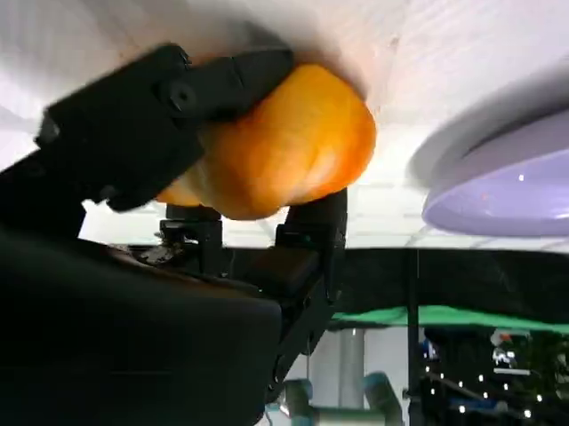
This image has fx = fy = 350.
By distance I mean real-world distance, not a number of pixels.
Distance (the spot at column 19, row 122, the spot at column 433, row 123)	0.198 metres
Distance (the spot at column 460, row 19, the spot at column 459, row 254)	0.720 metres
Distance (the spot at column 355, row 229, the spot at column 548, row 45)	0.286 metres
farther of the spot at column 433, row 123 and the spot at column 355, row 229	the spot at column 355, row 229
